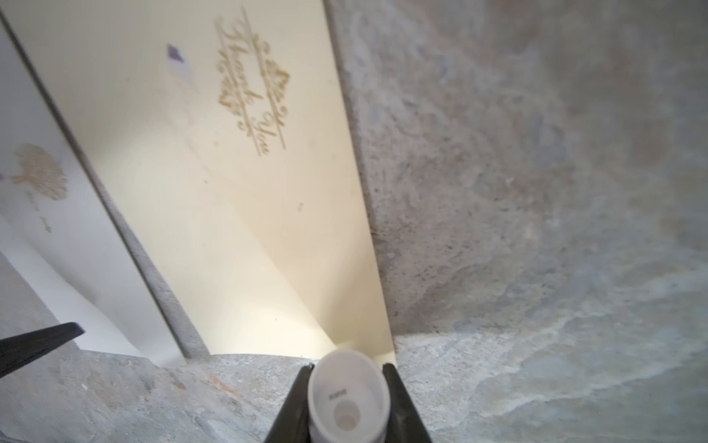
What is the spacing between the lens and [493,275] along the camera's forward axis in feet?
0.281

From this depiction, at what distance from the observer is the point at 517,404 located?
106 mm

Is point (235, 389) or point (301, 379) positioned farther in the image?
point (235, 389)

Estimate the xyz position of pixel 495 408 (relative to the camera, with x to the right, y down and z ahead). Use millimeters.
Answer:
(69, 71, 111)

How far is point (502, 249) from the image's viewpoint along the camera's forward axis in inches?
3.19

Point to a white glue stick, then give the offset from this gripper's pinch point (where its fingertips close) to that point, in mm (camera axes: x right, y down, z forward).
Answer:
[347, 399], offset (3, -4, -18)

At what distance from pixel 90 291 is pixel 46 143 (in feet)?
0.289

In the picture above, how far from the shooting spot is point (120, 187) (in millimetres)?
111

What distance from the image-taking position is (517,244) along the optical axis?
79 mm

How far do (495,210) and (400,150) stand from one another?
0.034m

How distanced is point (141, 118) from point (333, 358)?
106mm

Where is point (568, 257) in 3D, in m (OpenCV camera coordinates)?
(0.071, 0.005, 0.077)

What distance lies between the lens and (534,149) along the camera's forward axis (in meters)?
0.068

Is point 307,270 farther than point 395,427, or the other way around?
point 307,270

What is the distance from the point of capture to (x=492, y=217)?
78mm

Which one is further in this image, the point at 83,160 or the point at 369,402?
the point at 83,160

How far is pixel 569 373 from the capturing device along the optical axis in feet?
0.306
